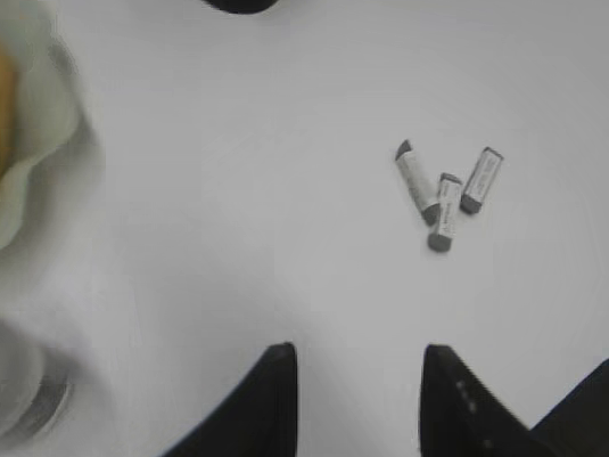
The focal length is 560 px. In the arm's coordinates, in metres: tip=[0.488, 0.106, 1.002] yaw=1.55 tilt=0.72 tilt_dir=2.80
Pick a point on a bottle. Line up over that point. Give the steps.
Bottle: pixel (26, 386)
Where the gripper would land: (248, 404)
Error right in the image ≈ -0.097 m
Error up in the image ≈ 0.004 m
Image right, in the arm's axes = (cos(yaw), sin(yaw)) = (cos(1.55), sin(1.55)) = (0.021, 1.000)
Image up, in the arm's axes = (-sin(yaw), cos(yaw)) = (-1.000, 0.021)
Move = error right × image right + error up × image up = -0.097 × (0.021, 1.000) + 0.004 × (-1.000, 0.021) = (-0.006, -0.097) m
New position = tip + move = (0.488, 0.106) + (-0.006, -0.097) = (0.482, 0.009) m
Distance to move = √((-0.006)² + (-0.097)²) = 0.097 m
Lined up already (within 0.02 m)? 0.097 ≥ 0.02, so no
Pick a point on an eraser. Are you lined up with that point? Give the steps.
Eraser: pixel (490, 160)
Where the gripper would land: (248, 404)
Error right in the image ≈ 0.176 m
Error up in the image ≈ 0.186 m
Image right, in the arm's axes = (cos(yaw), sin(yaw)) = (cos(1.55), sin(1.55)) = (0.021, 1.000)
Image up, in the arm's axes = (-sin(yaw), cos(yaw)) = (-1.000, 0.021)
Move = error right × image right + error up × image up = 0.176 × (0.021, 1.000) + 0.186 × (-1.000, 0.021) = (-0.182, 0.180) m
New position = tip + move = (0.488, 0.106) + (-0.182, 0.180) = (0.306, 0.286) m
Distance to move = √((-0.182)² + 0.180²) = 0.256 m
Lined up (within 0.02 m)? 0.256 ≥ 0.02, so no
